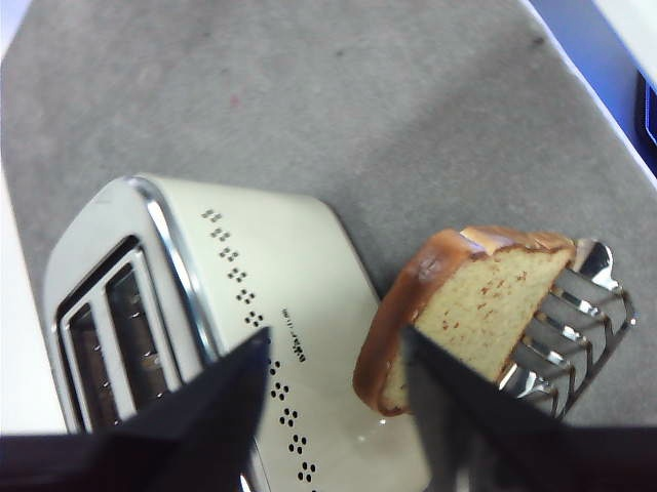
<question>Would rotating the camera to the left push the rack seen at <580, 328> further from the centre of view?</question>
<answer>yes</answer>
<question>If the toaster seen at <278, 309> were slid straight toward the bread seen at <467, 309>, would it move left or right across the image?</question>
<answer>right</answer>
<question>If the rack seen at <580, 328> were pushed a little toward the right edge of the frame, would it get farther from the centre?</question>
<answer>yes</answer>
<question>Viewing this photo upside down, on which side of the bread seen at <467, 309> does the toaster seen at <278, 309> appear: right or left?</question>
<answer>right</answer>
